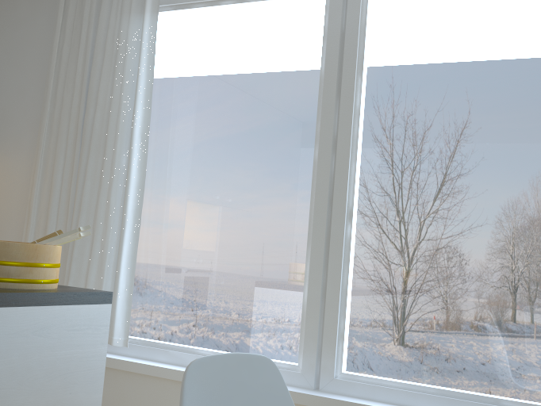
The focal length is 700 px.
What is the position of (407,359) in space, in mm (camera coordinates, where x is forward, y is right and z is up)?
(2999, 573, -658)

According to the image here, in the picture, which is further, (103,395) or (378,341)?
(103,395)

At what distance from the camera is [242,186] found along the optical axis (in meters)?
3.43

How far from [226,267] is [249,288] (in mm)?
160

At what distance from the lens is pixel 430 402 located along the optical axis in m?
2.91

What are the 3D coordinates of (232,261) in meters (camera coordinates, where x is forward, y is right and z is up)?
(3.41, -0.19, -0.28)

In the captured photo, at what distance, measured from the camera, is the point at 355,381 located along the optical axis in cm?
306

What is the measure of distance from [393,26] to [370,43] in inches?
5.0

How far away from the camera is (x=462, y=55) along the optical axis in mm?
3031

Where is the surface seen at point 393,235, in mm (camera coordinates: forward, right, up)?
(3080, 530, -142)

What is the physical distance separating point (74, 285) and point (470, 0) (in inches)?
90.8

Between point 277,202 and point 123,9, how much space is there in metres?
1.33

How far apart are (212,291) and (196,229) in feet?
1.05

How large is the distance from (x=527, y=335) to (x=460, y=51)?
1208 millimetres

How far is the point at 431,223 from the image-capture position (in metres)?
3.02

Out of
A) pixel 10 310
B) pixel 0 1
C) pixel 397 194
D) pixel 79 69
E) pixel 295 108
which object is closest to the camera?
pixel 10 310

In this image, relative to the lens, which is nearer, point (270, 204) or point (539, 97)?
point (539, 97)

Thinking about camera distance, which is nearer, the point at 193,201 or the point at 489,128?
the point at 489,128

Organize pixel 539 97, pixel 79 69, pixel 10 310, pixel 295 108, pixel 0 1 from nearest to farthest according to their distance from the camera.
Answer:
1. pixel 10 310
2. pixel 539 97
3. pixel 295 108
4. pixel 79 69
5. pixel 0 1

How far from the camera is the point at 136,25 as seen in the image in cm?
364

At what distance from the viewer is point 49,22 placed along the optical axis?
398cm

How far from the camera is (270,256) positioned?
10.9 ft

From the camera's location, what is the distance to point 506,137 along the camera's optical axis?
292cm
